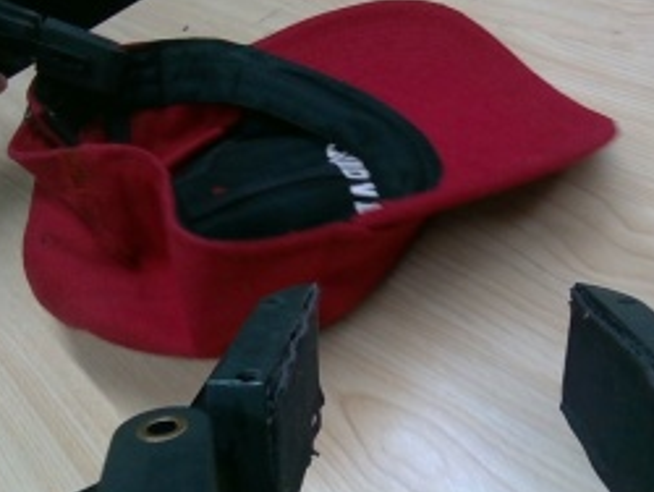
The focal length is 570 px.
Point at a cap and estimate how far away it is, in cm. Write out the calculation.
Location: (249, 181)
Endpoints: (28, 227), (610, 121)
Apparent size = sqrt((610 - 28)^2 + (227 - 121)^2) = 592 px
Physical size ≈ 25.8 cm
Depth = focal length * physical size / apparent size = 570 * 25.8 / 592 = 24.8 cm
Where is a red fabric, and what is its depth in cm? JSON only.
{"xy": [158, 286], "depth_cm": 22.9}
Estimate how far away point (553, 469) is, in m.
0.169
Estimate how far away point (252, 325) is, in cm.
8.8
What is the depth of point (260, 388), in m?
0.071
